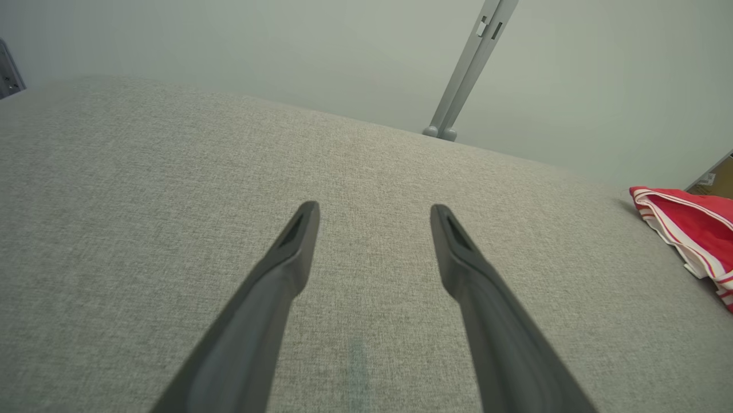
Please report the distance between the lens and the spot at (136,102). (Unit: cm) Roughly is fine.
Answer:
25 cm
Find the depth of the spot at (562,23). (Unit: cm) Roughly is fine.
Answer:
56 cm
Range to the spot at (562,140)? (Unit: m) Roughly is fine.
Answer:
0.74 m
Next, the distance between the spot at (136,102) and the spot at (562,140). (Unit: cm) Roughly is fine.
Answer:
88 cm
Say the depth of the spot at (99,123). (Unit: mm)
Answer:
217 mm
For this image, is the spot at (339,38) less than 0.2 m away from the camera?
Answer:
Nope
